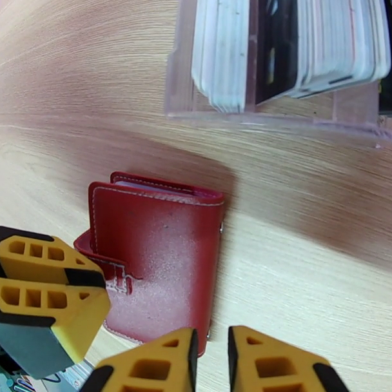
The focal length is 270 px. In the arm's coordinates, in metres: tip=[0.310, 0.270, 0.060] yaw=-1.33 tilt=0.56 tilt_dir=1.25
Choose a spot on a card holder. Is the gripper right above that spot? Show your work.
Card holder: at (158, 258)
Spot straight below the gripper: (262, 278)
Offset right in the image ~ -0.046 m
Offset up in the image ~ 0.012 m
Image right, in the arm's axes = (cos(yaw), sin(yaw)) = (cos(-1.33), sin(-1.33)) = (0.238, -0.971)
Image up, in the arm's axes = (-sin(yaw), cos(yaw)) = (0.971, 0.238)
Move = offset right * image right + offset up * image up = -0.046 * (0.238, -0.971) + 0.012 * (0.971, 0.238) = (0.001, 0.048) m
Goal = tip + move = (0.310, 0.270) + (0.001, 0.048) = (0.311, 0.318) m
Length of the move = sqrt(0.001**2 + 0.048**2) = 0.048 m
Lined up (within 0.02 m)? 0.048 >= 0.02, so no
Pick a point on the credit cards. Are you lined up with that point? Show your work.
Credit cards: at (225, 51)
Spot straight below the gripper: (262, 278)
Offset right in the image ~ 0.007 m, after correcting for the viewing angle (in raw pixels, the point is left of the landing spot)
Offset up in the image ~ 0.092 m
Image right, in the arm's axes = (cos(yaw), sin(yaw)) = (cos(-1.33), sin(-1.33)) = (0.238, -0.971)
Image up, in the arm's axes = (-sin(yaw), cos(yaw)) = (0.971, 0.238)
Move = offset right * image right + offset up * image up = 0.007 * (0.238, -0.971) + 0.092 * (0.971, 0.238) = (0.091, 0.015) m
Goal = tip + move = (0.310, 0.270) + (0.091, 0.015) = (0.401, 0.285) m
Length of the move = sqrt(0.091**2 + 0.015**2) = 0.092 m
Lined up (within 0.02 m)? 0.092 >= 0.02, so no
